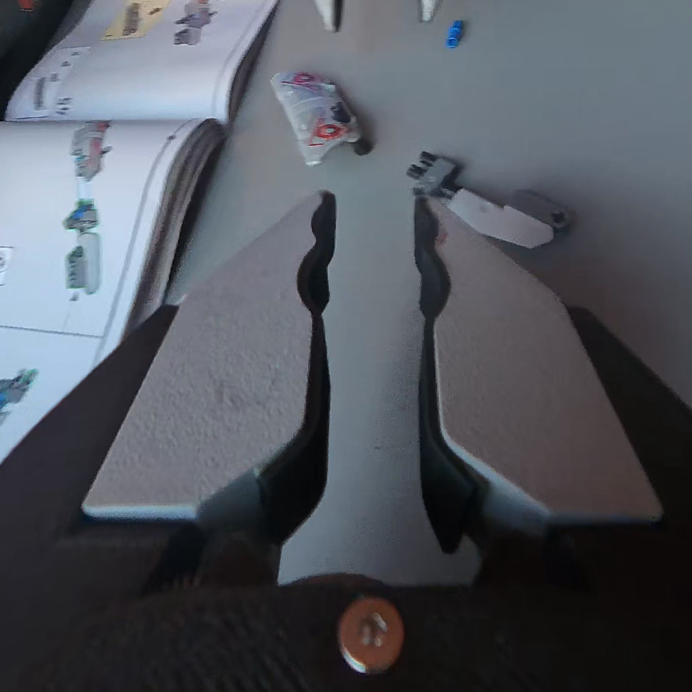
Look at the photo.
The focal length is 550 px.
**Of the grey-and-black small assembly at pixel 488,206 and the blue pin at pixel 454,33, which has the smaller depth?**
The grey-and-black small assembly.

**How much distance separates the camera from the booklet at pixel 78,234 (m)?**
0.215 meters.

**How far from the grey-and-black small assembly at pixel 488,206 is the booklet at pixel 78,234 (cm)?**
15.7 centimeters.

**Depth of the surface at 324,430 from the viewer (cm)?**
8.6 centimeters.

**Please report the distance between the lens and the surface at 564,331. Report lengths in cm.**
8.8 centimeters.

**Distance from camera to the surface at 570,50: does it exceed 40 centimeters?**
No.

